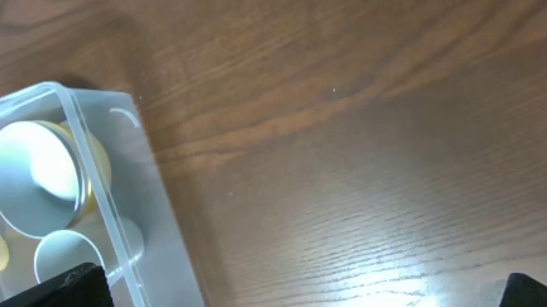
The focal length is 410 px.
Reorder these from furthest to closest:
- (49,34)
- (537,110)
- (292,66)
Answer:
(49,34), (292,66), (537,110)

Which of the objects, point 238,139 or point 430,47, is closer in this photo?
point 430,47

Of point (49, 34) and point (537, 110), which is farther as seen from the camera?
point (49, 34)

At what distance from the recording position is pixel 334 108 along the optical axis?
0.365 meters

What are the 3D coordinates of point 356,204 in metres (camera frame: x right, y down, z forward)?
(0.077, 0.046, 0.371)

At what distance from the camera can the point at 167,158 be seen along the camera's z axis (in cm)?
43.8

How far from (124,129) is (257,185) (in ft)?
0.479

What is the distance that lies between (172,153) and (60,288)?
35.4 centimetres

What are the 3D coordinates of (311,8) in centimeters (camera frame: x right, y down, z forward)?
(3.4, -12.8, 35.9)

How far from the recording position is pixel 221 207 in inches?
16.64

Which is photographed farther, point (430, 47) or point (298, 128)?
point (298, 128)

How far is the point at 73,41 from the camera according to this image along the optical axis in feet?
1.499

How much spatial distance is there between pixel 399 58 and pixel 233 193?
20.5cm

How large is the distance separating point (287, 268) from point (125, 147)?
0.658 ft

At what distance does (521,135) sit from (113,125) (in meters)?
0.366

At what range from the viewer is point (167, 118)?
43.0cm

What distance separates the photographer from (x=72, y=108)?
0.352 metres

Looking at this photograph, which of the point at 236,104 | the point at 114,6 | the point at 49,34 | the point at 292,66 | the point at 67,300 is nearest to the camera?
the point at 67,300

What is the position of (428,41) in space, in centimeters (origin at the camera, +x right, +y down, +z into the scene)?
(12.8, -9.2, 32.8)

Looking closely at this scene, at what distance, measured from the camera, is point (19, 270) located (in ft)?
1.464

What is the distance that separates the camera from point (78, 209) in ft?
1.327

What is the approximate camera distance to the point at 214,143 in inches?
16.32

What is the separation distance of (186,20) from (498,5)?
278 millimetres
